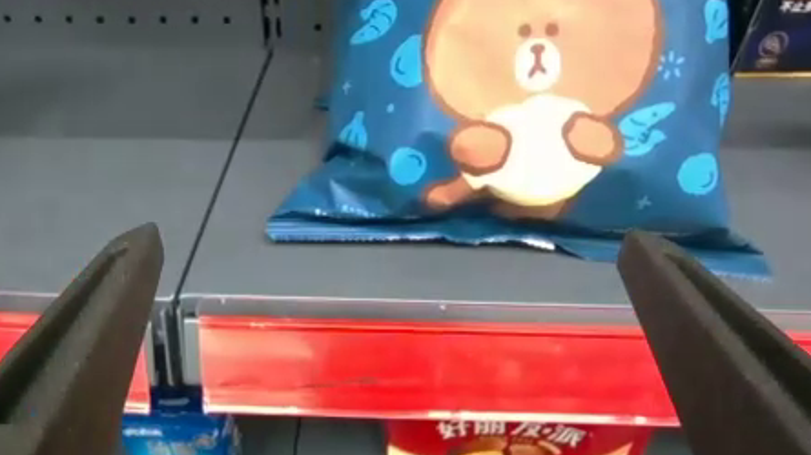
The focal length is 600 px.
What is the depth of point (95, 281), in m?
0.103
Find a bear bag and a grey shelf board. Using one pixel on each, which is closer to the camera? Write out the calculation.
Bear bag: pixel (531, 90), depth: about 21.3 cm
Grey shelf board: pixel (20, 148), depth: about 32.4 cm
Compare the depths: 21.3 < 32.4
Answer: bear bag
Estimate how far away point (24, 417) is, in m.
0.078
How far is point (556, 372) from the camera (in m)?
0.225
